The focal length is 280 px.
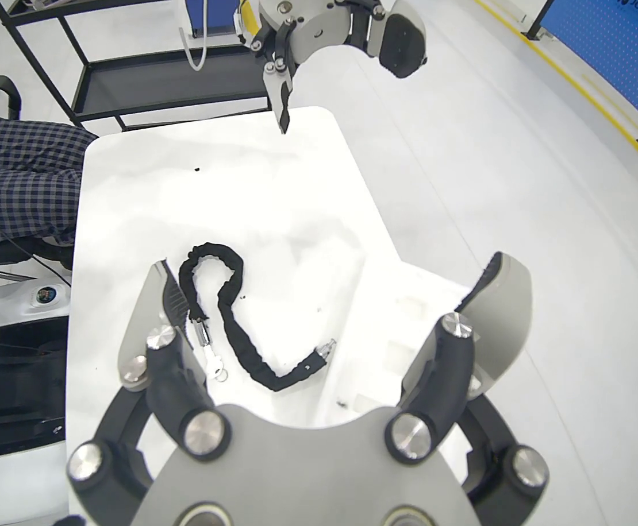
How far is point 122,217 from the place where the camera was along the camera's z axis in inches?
20.88

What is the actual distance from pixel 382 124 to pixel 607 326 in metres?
1.54

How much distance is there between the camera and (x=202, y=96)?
96.6cm

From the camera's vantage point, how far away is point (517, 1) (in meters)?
2.15

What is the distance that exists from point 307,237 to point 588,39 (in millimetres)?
2895

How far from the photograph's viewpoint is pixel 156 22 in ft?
6.31

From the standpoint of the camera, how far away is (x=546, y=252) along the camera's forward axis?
4.358 ft

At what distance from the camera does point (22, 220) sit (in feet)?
1.97

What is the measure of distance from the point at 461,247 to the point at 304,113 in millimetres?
994

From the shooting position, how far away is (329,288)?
0.51 m

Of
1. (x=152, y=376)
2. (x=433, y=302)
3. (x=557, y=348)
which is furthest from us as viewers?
(x=557, y=348)

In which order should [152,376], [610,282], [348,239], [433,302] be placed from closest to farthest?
[152,376] → [433,302] → [348,239] → [610,282]

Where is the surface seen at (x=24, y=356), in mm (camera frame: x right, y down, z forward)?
(-796, 257, 689)

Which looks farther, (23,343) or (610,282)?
(610,282)

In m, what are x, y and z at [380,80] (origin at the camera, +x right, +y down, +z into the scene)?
(0.409, -1.245, 1.764)

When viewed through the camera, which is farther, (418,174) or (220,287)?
(418,174)

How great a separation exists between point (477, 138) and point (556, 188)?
0.54 metres

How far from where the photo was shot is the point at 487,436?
2.98 inches

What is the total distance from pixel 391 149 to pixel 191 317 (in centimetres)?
143.2

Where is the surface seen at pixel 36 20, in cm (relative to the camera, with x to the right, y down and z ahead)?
(-81.1, -69.1, 63.5)

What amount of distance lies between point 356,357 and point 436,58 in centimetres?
243.3

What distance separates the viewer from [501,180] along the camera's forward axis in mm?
1497

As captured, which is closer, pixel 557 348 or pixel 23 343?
pixel 23 343
